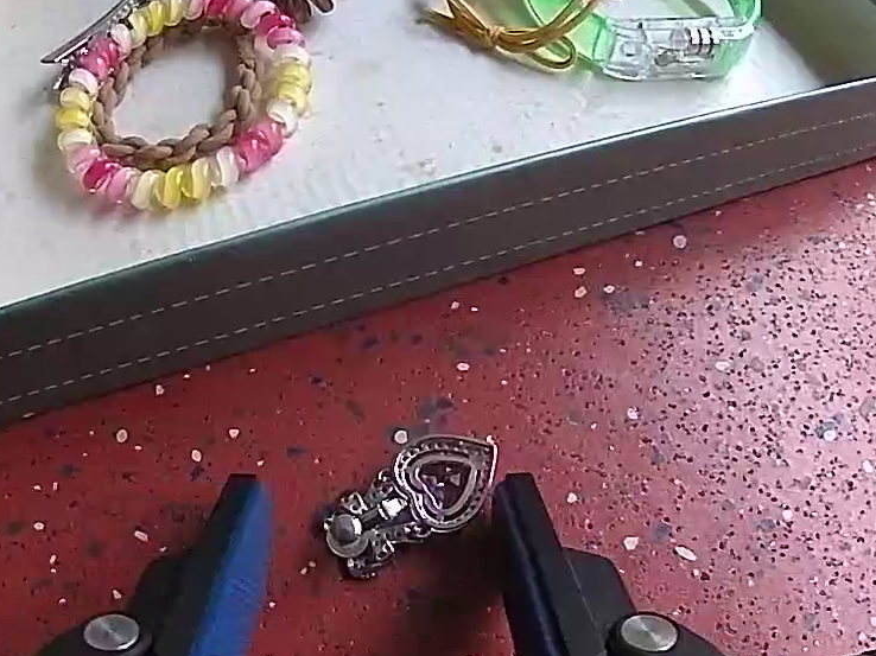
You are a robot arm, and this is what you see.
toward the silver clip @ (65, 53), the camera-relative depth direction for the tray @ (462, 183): farther
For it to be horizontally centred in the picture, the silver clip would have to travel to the right.
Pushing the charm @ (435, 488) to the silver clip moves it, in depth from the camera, farther
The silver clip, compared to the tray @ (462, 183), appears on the left side in the image.
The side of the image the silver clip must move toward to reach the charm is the right.
